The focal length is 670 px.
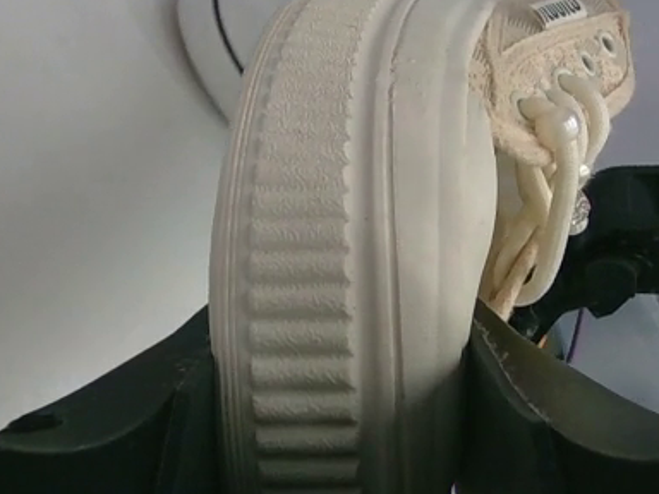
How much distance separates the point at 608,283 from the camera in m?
0.44

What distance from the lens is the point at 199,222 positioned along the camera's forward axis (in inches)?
13.45

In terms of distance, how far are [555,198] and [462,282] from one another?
4.5 cm

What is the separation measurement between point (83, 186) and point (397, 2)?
22.2 centimetres

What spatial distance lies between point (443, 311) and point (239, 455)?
0.04 metres

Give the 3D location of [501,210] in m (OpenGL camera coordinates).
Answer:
(0.036, 0.008, -0.138)

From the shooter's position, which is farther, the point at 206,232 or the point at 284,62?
the point at 206,232

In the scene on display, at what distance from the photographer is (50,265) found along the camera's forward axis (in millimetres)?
278

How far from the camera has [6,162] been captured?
0.906 feet

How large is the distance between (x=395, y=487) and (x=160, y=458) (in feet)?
0.13

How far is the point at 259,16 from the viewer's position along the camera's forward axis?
0.36 m

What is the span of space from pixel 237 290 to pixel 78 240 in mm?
213

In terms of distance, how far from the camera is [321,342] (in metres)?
0.10

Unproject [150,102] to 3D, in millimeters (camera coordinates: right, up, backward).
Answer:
(-91, 74, -339)

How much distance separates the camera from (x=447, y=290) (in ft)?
0.33

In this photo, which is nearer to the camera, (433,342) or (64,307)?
(433,342)

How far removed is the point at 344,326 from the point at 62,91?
0.26 metres

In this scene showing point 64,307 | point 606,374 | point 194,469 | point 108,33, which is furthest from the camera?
point 606,374

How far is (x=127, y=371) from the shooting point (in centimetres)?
9.5

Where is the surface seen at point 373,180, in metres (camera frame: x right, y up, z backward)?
(0.007, 0.010, -0.100)

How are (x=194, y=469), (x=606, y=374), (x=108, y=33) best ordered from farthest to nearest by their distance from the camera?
(x=606, y=374) → (x=108, y=33) → (x=194, y=469)

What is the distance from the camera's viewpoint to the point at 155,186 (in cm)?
32.7
